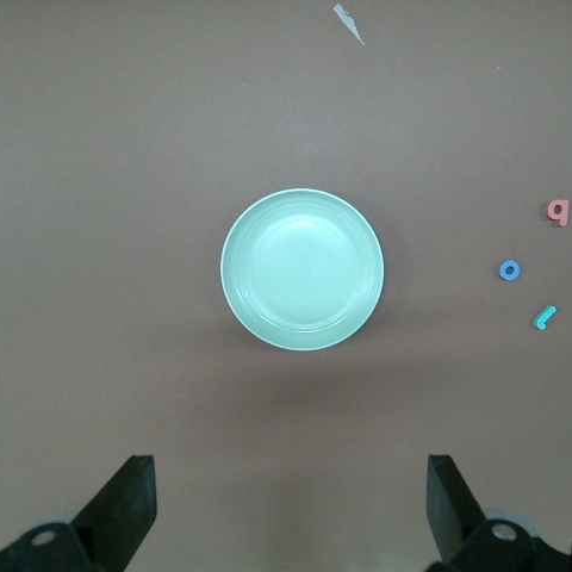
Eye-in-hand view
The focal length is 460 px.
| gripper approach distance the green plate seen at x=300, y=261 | 0.420 m. |
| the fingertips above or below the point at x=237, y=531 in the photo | Above. |
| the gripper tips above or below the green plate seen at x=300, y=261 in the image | Below. |
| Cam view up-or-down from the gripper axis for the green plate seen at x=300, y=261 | Up. |
